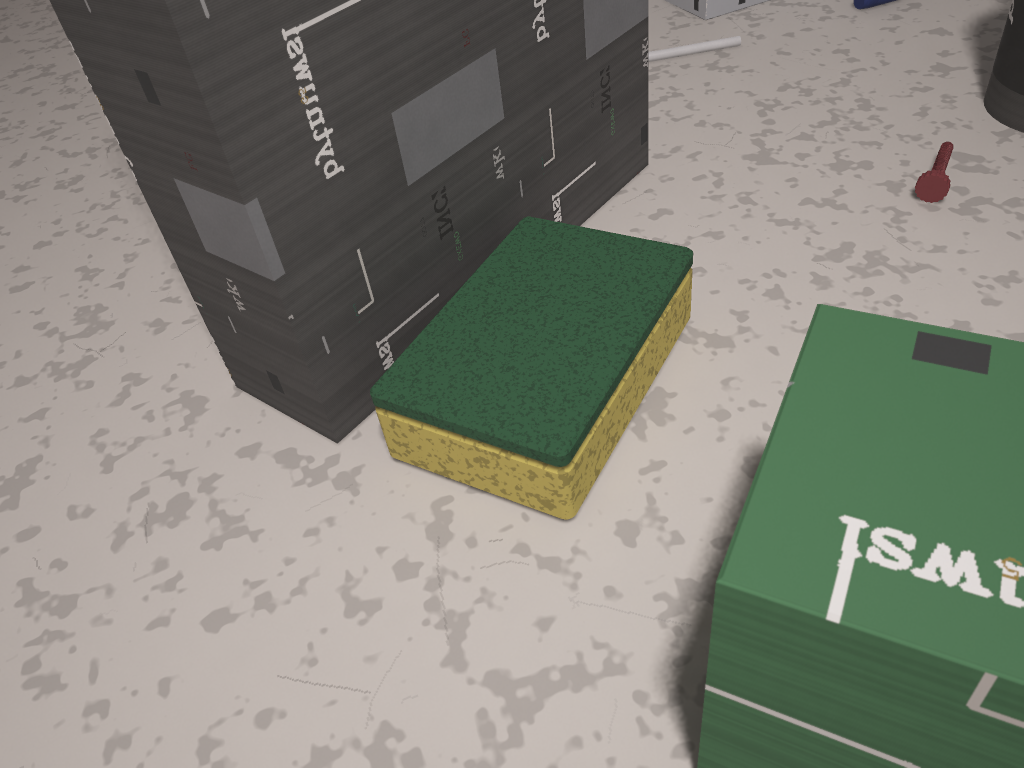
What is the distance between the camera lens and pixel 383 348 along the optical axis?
26.3 centimetres

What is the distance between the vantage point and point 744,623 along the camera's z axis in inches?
5.04

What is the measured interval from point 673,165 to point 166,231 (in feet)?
0.717

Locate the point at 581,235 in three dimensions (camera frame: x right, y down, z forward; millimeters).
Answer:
(24, -51, 279)

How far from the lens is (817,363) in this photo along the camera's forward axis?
15.4cm

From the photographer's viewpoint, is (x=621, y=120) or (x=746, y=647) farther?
(x=621, y=120)

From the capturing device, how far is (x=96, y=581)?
0.234 meters

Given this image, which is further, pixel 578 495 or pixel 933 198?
pixel 933 198

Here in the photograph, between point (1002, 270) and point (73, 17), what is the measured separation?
0.295m

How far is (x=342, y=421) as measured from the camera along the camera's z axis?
25.9 centimetres

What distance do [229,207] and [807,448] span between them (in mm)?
150

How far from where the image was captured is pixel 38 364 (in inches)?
12.25

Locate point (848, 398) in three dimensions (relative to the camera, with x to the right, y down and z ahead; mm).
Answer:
(60, 3, 147)

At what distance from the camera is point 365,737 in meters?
0.192

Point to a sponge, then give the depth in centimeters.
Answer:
[538, 363], 23.5 centimeters

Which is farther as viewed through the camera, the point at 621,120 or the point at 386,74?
the point at 621,120

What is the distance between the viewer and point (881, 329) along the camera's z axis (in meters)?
0.159

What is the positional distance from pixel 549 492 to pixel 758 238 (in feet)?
0.502
